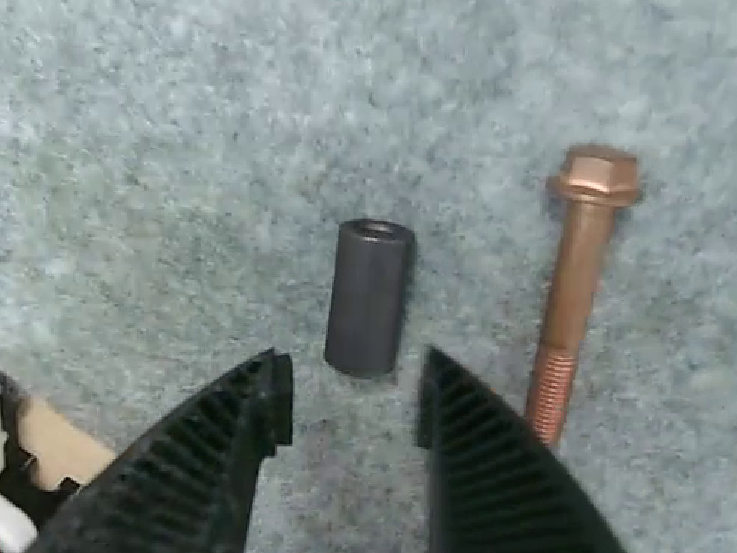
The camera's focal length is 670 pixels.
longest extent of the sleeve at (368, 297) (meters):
0.038
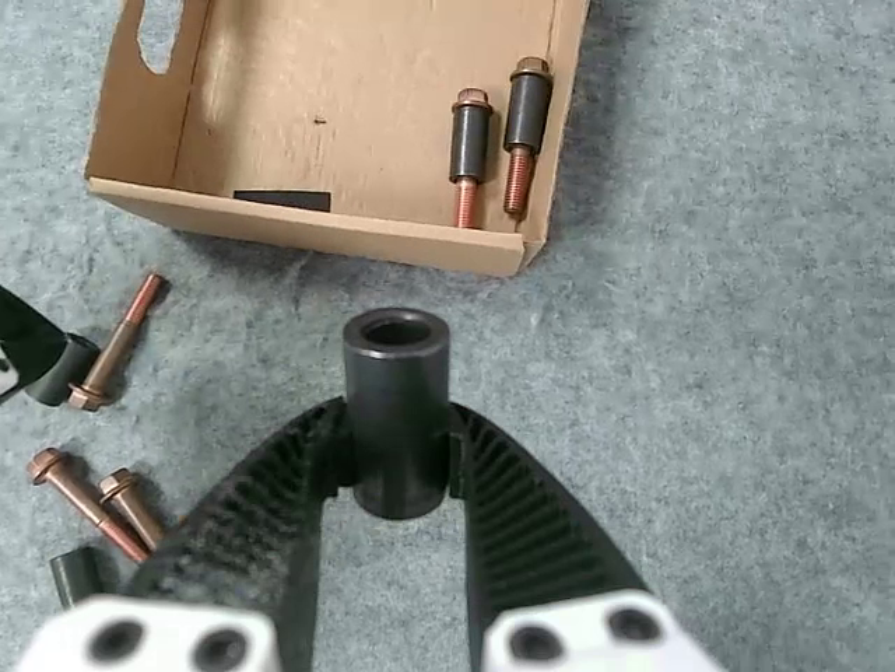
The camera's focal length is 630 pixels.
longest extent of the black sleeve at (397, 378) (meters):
0.045
